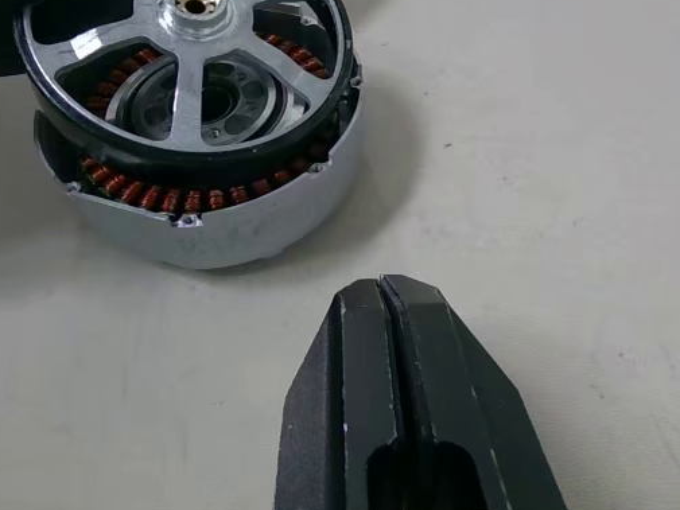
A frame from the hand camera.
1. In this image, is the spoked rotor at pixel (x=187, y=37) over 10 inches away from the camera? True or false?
False
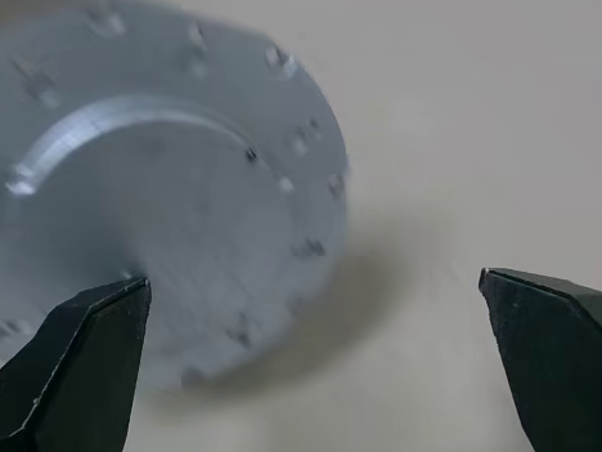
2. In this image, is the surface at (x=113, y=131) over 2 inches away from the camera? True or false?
True
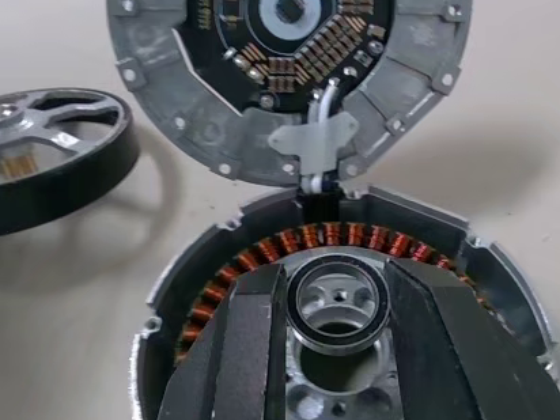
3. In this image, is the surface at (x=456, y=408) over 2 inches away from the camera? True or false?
True
